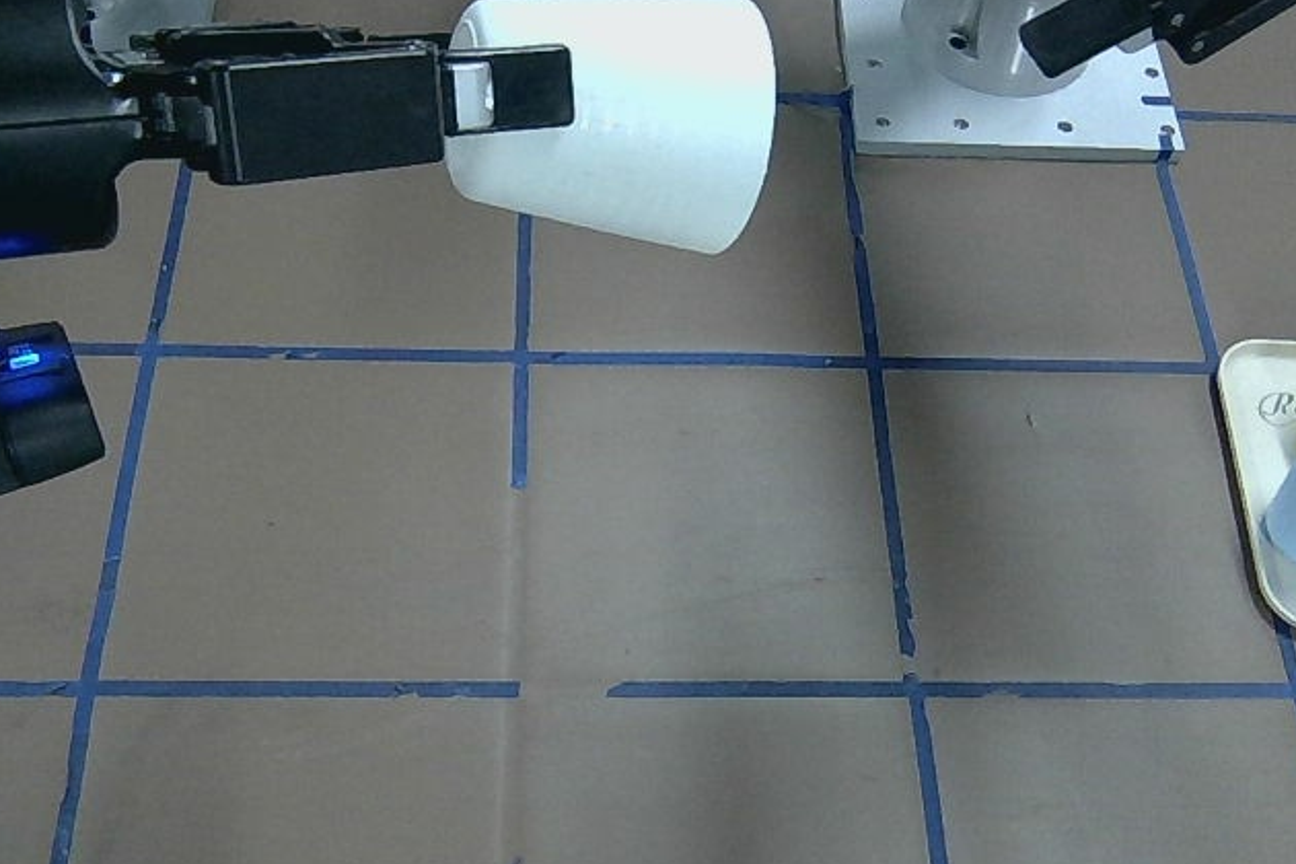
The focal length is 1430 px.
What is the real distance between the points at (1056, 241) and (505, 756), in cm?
55.0
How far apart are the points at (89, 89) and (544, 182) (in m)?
0.13
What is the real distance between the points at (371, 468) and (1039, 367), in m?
0.46
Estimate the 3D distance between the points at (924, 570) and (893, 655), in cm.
6.3
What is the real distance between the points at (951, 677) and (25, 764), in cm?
54.2
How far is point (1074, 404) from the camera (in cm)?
97.3
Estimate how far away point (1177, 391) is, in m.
0.98
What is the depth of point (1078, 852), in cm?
82.1
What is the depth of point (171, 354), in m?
0.96
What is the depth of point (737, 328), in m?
0.99
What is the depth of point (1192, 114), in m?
1.11
